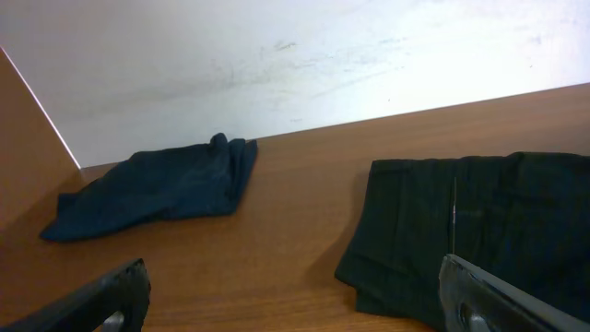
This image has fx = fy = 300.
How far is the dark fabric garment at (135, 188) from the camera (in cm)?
48.9
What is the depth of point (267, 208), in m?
0.42
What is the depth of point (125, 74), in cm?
59.5
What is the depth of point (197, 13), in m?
0.54
